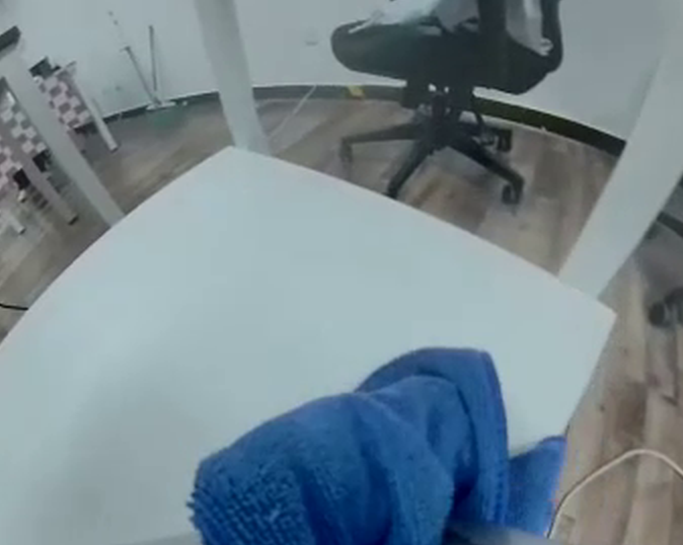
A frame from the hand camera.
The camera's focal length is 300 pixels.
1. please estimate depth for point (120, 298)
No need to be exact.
21 centimeters
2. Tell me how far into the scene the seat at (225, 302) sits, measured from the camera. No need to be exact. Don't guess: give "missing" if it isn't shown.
18 centimeters
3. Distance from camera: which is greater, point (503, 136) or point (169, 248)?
point (503, 136)
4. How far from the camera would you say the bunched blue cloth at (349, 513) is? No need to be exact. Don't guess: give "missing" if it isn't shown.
6 centimeters
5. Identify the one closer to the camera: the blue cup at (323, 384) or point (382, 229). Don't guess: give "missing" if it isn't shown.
missing
